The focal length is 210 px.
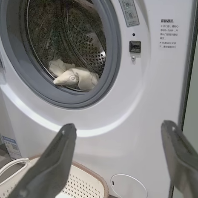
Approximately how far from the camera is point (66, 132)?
0.311ft

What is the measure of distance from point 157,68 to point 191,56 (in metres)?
0.06

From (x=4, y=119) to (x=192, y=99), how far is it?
57.0 cm

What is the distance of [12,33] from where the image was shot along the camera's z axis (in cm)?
53.9

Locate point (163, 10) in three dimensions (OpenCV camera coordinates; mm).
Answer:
(100, -139, 317)

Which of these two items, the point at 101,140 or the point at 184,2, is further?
the point at 101,140

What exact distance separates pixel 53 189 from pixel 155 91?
33.7cm

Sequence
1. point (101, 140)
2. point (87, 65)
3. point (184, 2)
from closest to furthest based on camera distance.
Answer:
point (184, 2), point (101, 140), point (87, 65)

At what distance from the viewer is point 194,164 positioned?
73mm

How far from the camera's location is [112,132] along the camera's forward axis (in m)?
0.49

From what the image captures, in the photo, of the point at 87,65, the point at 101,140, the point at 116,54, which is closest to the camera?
the point at 116,54

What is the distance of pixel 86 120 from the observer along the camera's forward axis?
1.766 feet

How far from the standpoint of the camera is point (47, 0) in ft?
1.81

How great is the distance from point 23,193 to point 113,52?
0.37 m

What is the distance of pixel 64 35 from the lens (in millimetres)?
599

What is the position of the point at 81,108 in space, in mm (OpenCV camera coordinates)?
(-42, 24, 530)

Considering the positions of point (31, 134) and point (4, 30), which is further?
point (31, 134)

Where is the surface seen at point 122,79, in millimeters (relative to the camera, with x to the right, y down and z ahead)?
(50, -40, 432)

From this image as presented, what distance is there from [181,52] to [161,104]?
0.11m

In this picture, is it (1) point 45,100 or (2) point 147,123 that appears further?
(1) point 45,100

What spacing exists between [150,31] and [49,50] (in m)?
0.36

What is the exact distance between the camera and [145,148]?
0.46 metres

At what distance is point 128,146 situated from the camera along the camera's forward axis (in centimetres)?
48.6
